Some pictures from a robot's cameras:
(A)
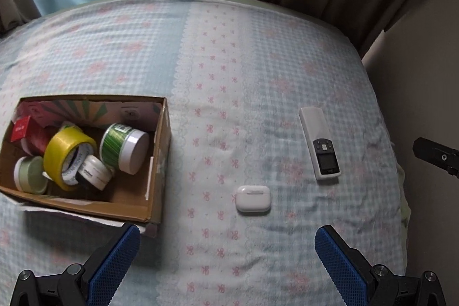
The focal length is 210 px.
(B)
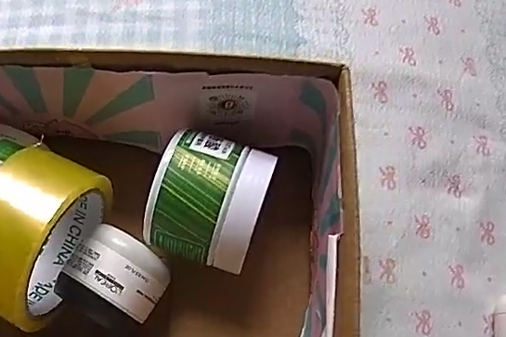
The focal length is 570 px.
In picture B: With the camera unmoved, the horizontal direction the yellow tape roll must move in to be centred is right.
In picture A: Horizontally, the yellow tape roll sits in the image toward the left.
